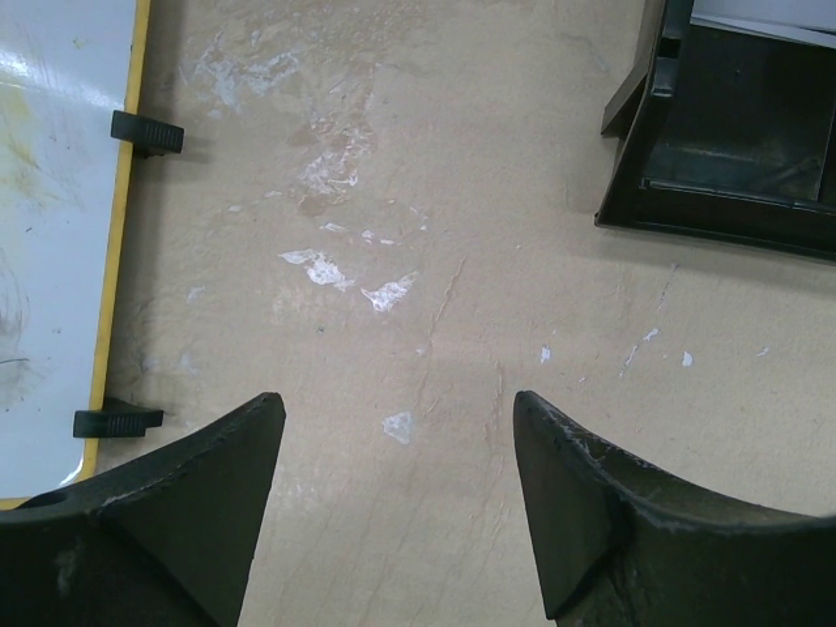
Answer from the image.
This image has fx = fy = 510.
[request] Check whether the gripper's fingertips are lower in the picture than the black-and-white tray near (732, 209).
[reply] Yep
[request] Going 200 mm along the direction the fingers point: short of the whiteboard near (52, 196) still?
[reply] Nope
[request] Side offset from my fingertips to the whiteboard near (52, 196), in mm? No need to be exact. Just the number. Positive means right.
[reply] -168
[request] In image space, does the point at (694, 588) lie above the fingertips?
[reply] Nope
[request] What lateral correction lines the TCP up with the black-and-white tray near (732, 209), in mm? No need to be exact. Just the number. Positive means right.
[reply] +138
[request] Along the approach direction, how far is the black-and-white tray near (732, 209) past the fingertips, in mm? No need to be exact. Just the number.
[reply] 94
